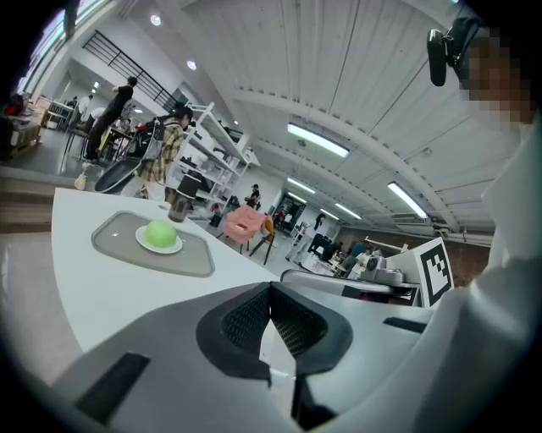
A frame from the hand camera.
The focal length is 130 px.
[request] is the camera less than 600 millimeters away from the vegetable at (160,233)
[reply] Yes
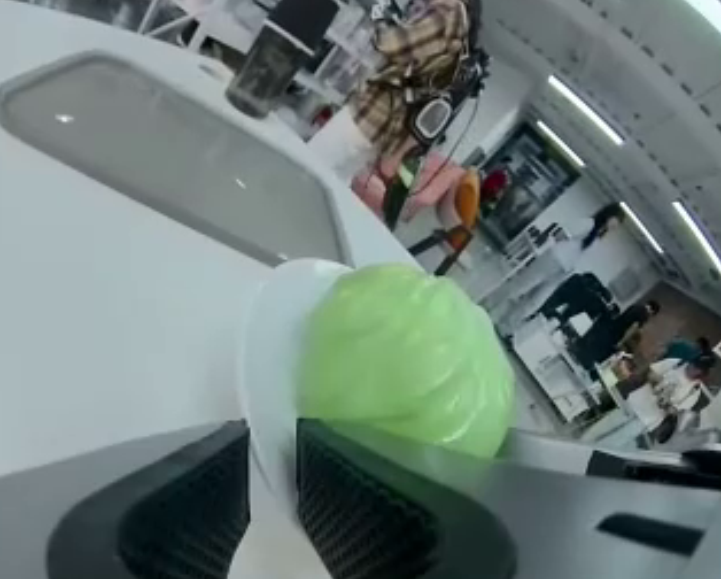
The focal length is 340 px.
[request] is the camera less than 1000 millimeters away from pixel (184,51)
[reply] Yes
